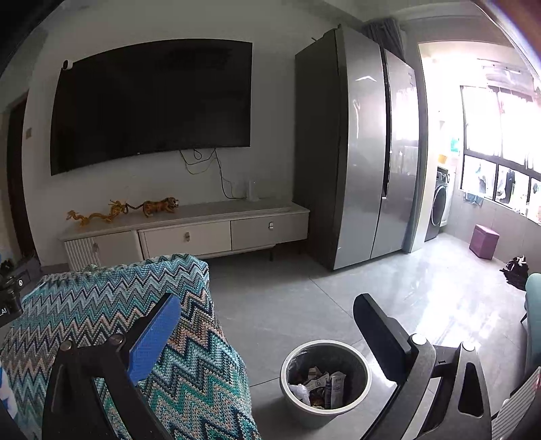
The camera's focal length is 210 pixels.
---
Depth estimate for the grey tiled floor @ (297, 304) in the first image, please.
~108.7 centimeters.

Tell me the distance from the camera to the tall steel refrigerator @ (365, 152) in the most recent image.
~111.9 centimeters.

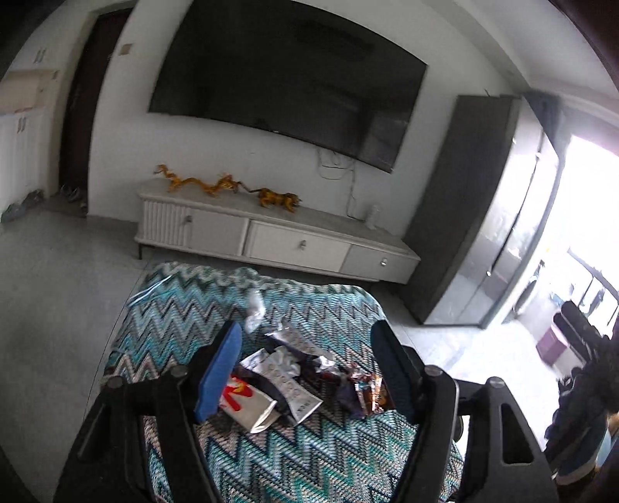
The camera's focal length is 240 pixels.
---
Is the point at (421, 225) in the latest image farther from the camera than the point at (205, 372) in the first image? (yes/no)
Yes.

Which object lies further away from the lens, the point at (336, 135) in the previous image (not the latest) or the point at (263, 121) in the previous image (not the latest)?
The point at (263, 121) in the previous image (not the latest).

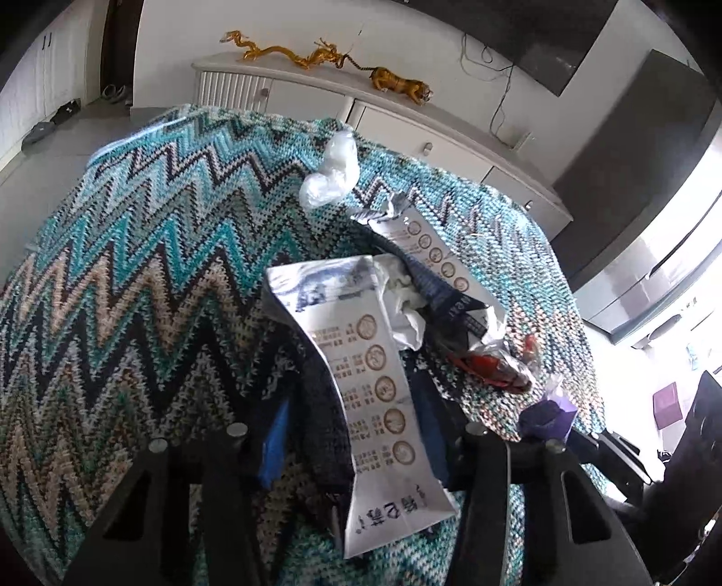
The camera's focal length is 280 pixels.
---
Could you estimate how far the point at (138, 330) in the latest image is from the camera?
~11.4 centimeters.

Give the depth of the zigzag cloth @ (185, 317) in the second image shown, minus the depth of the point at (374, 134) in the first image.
-69.7 centimeters.

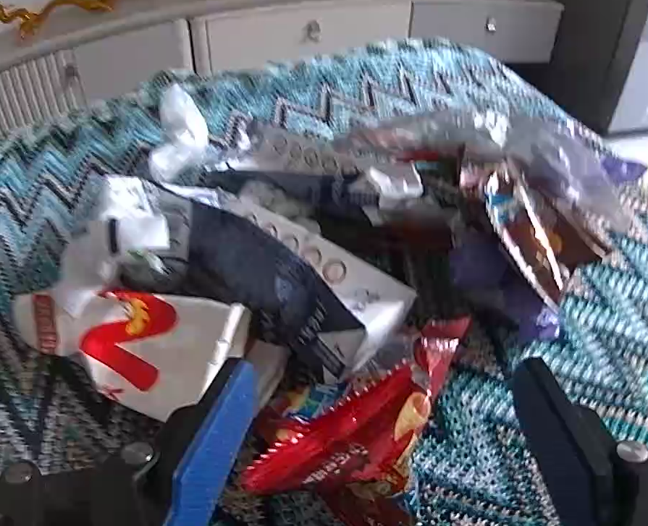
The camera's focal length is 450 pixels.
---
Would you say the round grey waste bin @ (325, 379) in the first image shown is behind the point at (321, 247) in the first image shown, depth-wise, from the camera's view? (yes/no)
No.

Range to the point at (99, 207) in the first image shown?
~113.1 centimeters.

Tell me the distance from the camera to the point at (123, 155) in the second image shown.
~103.9 centimeters.

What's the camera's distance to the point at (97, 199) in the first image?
~110.8 centimeters.

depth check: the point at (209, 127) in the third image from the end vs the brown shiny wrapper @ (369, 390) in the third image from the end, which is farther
The point at (209, 127) in the third image from the end.

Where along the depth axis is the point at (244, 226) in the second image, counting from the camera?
~119.4 centimeters.

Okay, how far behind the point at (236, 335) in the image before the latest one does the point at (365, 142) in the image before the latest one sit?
~17.9 centimeters.

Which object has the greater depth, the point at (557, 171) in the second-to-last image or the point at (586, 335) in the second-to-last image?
The point at (557, 171) in the second-to-last image.

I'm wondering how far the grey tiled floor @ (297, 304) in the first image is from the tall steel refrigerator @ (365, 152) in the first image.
~99.9 centimeters.

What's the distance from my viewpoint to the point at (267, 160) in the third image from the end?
~130.4 centimeters.

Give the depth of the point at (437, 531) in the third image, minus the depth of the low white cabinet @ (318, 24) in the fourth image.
-93.2 centimeters.

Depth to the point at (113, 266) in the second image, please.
~100.0 centimeters.

